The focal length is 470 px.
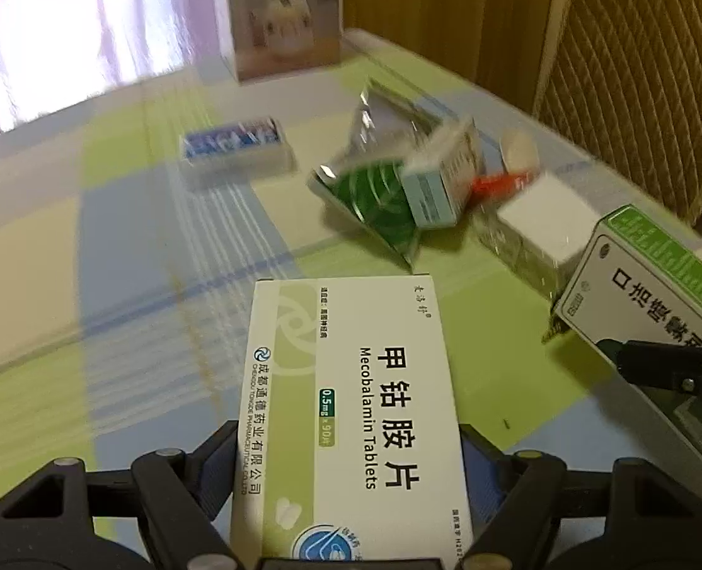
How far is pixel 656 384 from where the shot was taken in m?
0.15

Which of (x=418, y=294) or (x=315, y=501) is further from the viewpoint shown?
(x=418, y=294)

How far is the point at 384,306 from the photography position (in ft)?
0.56

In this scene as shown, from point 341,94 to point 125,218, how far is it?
271 mm

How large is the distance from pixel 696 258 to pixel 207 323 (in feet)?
0.82

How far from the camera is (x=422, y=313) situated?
0.547 feet

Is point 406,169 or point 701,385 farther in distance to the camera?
point 406,169

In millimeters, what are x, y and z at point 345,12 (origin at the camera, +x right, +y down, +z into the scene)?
(-8, -431, 650)

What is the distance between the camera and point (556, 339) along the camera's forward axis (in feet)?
0.81

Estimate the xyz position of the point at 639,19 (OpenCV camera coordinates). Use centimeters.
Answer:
(49.7, -47.2, 60.4)

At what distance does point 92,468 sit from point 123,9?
138.8cm

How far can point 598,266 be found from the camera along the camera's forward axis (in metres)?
0.17

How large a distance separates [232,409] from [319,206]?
0.557 ft

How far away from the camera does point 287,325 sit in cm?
16.4

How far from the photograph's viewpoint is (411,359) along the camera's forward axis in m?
0.15

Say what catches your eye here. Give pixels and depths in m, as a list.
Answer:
- flat white-and-green cardboard tablet box (350, 414): 0.140 m
- green-and-blue checked tablecloth (120, 269): 0.291 m

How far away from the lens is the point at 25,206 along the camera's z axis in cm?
35.4

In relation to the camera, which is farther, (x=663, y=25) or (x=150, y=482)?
(x=663, y=25)
